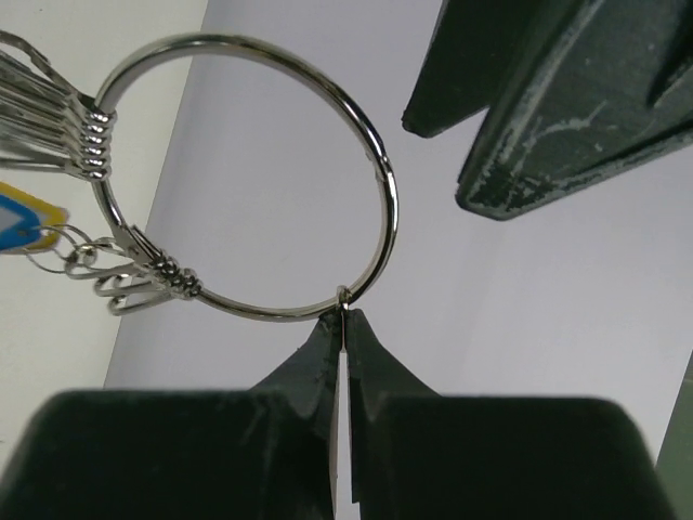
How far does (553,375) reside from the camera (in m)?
0.71

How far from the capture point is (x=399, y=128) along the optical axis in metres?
0.69

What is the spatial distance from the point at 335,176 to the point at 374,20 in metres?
0.26

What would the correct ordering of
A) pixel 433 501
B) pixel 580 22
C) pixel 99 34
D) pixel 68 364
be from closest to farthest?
pixel 433 501
pixel 580 22
pixel 99 34
pixel 68 364

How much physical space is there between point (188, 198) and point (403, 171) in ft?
1.17

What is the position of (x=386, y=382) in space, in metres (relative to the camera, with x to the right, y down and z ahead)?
(0.007, 0.023, 0.080)

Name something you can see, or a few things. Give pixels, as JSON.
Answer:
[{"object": "keyring", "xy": [249, 173]}]

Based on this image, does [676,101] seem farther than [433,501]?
Yes

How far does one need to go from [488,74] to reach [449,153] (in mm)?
560

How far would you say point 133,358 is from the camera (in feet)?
2.33

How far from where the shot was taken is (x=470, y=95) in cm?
15.1

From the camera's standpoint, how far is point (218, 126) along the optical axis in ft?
2.25

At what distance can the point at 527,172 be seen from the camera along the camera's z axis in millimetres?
84

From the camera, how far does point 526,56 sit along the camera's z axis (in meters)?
0.07

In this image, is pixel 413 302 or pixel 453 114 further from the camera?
pixel 413 302

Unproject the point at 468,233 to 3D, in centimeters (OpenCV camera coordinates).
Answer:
(19.7, -4.8, 69.0)

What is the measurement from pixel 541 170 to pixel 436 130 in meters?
0.08

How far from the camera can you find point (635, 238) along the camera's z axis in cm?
68.9
